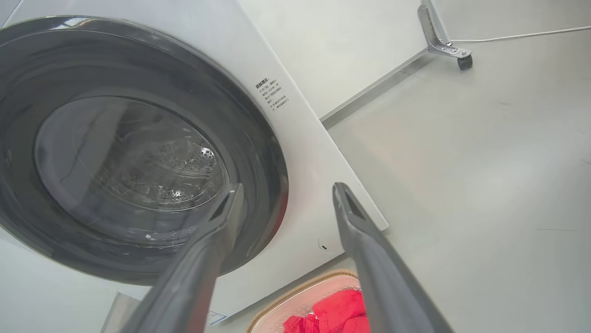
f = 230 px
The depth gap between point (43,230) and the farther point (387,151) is 16.5 inches.
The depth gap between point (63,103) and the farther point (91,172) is 3.7 inches.
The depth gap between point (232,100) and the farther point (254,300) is 12.6 inches.
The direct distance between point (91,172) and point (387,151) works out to 31.5 inches.
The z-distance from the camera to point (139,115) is 13.7 inches.
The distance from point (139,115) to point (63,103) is 3.6 inches.
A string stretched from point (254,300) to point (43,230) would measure 19.2 inches.
